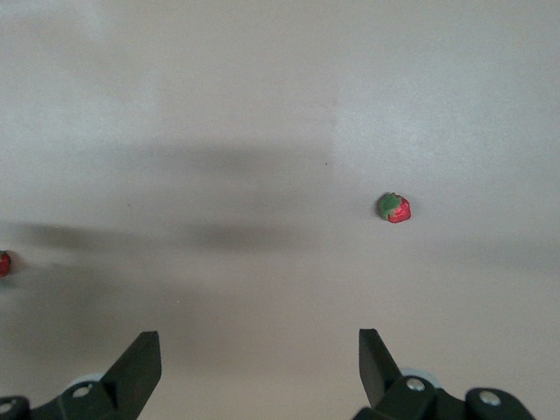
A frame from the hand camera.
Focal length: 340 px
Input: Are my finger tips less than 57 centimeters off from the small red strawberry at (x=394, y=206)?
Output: Yep.
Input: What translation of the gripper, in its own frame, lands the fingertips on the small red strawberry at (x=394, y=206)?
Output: Right: 13.2 centimeters, up: 4.2 centimeters and forward: 20.3 centimeters.
